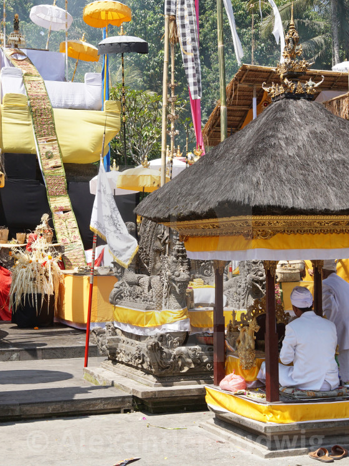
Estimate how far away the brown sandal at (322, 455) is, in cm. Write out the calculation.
Edge pixels: (309, 452), (333, 461)
True size ≈ 22.8 cm
Apparent size = √((333 - 309)² + (461 - 452)²) = 26 px
Focal length ≈ 650 px
Distance = focal length · true size / apparent size = 650 · 22.8 / 26 = 570.0 cm
